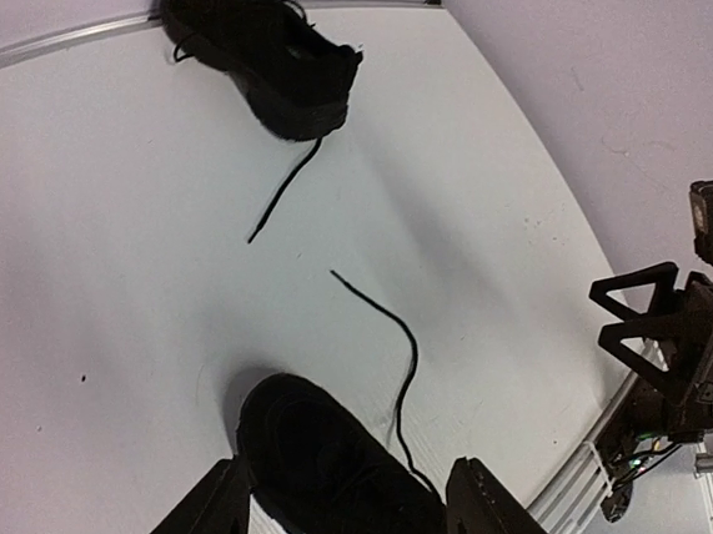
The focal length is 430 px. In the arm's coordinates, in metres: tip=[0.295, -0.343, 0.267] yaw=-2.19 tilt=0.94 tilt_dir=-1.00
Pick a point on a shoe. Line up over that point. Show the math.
Shoe: pixel (294, 76)
Where the gripper would land: (209, 439)
Offset right in the image ≈ 0.024 m
Offset up in the image ≈ 0.321 m
Image right, in the arm's axes = (cos(yaw), sin(yaw)) = (cos(-2.19), sin(-2.19)) = (-0.580, -0.814)
Image up, in the arm's axes = (-sin(yaw), cos(yaw)) = (0.814, -0.580)
Move = offset right × image right + offset up × image up = 0.024 × (-0.580, -0.814) + 0.321 × (0.814, -0.580) = (0.247, -0.206) m
New position = tip + move = (0.295, -0.343) + (0.247, -0.206) = (0.542, -0.549) m
Distance to move = √(0.247² + (-0.206)²) = 0.322 m
Lined up to begin with (within 0.02 m)? 0.322 ≥ 0.02, so no
